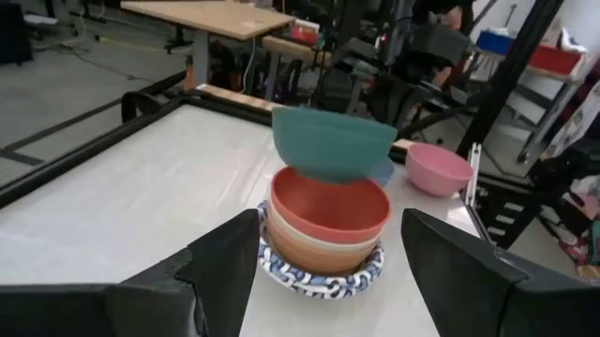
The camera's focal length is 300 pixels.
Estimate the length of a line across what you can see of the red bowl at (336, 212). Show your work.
Physical size ≈ 14.5 cm
Edges: (271, 198), (388, 217)
Size in the image = √((388 − 271)² + (217 − 198)²) = 119 px
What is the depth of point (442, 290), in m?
0.081
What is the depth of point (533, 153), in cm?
367.3
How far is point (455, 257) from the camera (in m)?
0.075
